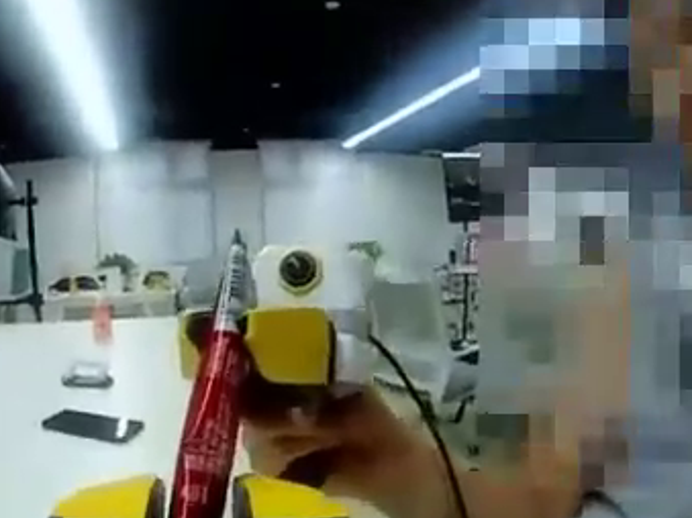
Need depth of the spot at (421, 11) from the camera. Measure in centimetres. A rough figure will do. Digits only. 268
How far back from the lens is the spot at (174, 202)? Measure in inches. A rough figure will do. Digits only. 186
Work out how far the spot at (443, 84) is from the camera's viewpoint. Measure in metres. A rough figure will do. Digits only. 3.95
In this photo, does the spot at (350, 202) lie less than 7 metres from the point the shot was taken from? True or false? True
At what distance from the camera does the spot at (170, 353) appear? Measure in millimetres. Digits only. 1115
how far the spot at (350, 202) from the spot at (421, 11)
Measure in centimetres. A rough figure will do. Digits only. 297
